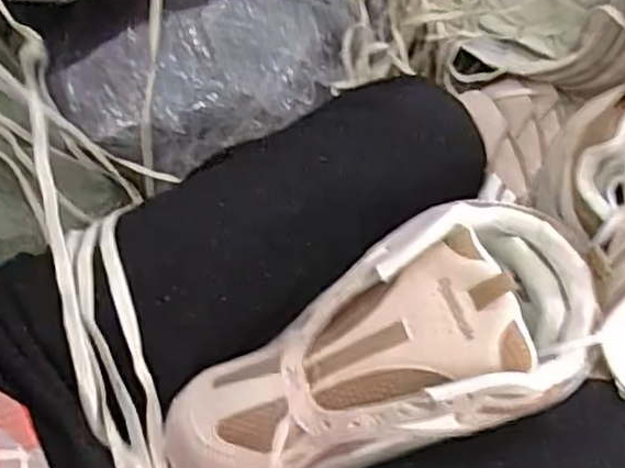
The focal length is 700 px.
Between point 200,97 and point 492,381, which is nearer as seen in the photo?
point 492,381

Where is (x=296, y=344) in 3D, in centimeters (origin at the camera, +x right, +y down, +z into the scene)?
(-0.9, 6.2, 39.6)

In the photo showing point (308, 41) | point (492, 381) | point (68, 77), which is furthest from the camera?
point (308, 41)

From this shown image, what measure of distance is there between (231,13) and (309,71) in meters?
0.107

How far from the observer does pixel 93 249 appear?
0.428 metres

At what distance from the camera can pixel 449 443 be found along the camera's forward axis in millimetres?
388

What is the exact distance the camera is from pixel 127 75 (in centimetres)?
72.1

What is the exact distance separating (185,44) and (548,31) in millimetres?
430

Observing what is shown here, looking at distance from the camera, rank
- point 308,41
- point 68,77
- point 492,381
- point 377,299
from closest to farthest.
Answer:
point 492,381
point 377,299
point 68,77
point 308,41

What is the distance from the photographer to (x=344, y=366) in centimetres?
36.5

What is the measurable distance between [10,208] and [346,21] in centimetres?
42.5

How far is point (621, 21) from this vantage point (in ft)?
2.302

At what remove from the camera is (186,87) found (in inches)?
28.66

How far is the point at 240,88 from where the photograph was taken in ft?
2.410

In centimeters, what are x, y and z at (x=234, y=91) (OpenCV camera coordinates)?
(-8.1, -14.9, 73.3)

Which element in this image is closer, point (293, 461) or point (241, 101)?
point (293, 461)

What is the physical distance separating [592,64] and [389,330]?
0.511 meters

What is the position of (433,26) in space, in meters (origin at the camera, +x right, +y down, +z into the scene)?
(0.142, -0.244, 0.811)

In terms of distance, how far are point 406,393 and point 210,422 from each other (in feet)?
0.357

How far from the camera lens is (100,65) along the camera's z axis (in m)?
0.726

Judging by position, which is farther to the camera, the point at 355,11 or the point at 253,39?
the point at 355,11

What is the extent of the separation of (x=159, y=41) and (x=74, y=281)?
38.9cm

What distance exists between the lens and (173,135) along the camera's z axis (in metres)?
0.730
